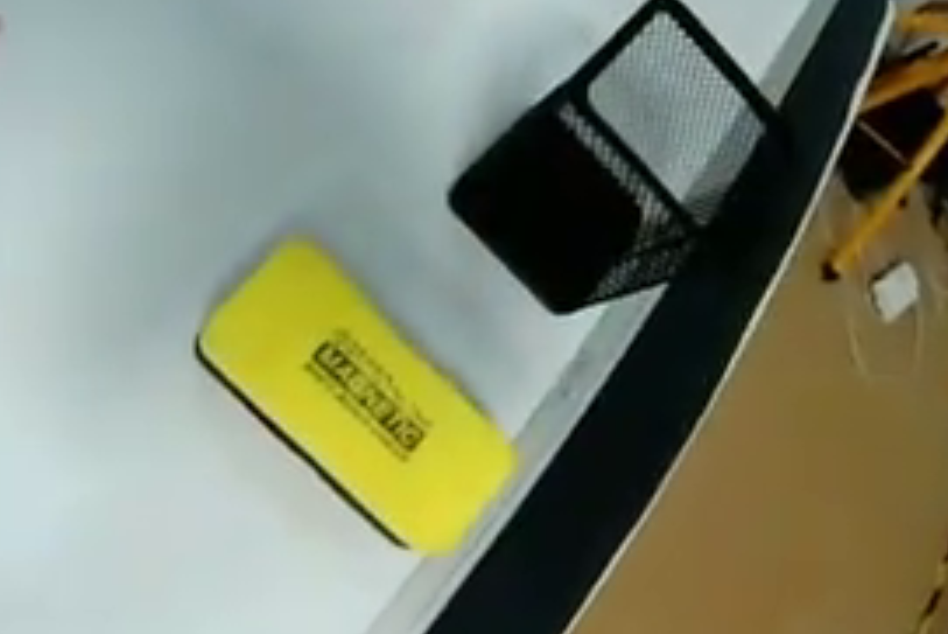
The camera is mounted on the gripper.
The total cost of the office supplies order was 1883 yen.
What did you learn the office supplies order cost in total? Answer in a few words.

1883 yen

How much is the width of the eraser at (351, 394)?

About 5.1 cm.

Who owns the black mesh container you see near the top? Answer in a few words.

I can't tell from the photo.

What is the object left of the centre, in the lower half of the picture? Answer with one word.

Eraser

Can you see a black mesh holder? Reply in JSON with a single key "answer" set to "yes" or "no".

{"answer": "yes"}

